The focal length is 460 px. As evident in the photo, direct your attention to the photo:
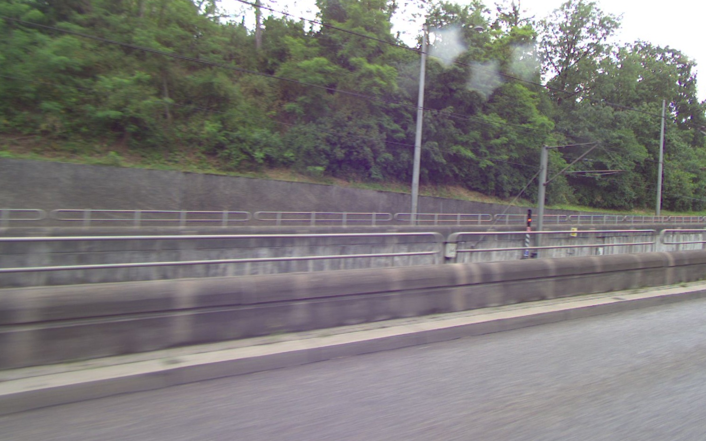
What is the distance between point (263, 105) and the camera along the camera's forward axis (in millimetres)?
26215

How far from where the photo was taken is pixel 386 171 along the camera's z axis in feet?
94.4

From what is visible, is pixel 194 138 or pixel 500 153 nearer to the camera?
pixel 194 138

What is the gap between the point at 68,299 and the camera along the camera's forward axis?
11321 millimetres

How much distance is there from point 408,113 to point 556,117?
2515cm

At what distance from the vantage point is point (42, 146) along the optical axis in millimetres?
19974

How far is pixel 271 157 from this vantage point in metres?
24.7

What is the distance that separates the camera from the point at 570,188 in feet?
129

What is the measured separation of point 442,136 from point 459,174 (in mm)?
3293

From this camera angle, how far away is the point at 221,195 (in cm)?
2164

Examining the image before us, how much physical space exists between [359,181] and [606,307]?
20.4 metres

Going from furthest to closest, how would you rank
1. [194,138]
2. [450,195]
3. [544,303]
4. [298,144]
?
[450,195] > [298,144] > [194,138] > [544,303]

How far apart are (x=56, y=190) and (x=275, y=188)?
8.87m

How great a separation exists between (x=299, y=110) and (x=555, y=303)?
837 inches

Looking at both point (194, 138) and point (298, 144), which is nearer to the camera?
point (194, 138)

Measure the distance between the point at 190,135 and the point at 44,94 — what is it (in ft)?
20.4

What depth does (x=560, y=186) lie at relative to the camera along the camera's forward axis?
1412 inches

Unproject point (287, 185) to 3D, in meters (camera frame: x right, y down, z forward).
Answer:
(-3.25, -1.68, 23.21)

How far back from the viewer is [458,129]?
97.3ft

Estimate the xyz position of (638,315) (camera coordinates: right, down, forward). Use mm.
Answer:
(4204, 1334, 6630)

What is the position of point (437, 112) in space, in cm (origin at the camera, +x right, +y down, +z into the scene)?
(543, -666, 2923)

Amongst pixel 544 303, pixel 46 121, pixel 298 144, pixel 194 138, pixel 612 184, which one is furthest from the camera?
pixel 612 184

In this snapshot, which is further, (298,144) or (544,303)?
(298,144)
